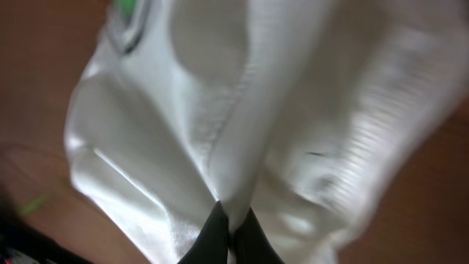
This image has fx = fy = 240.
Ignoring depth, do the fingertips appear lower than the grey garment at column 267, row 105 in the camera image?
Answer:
Yes.
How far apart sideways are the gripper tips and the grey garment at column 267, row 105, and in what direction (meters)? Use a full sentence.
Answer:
Lining my fingers up with the grey garment at column 267, row 105 takes a sideways move of 0.023 meters right.
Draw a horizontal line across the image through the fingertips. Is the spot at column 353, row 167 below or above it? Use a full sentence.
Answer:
The spot at column 353, row 167 appears above the fingertips in the image.
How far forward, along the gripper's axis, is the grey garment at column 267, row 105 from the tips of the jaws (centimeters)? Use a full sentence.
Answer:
Moving straight along its axis, the tool tip reaches the level of the grey garment at column 267, row 105 after 8.1 centimeters.
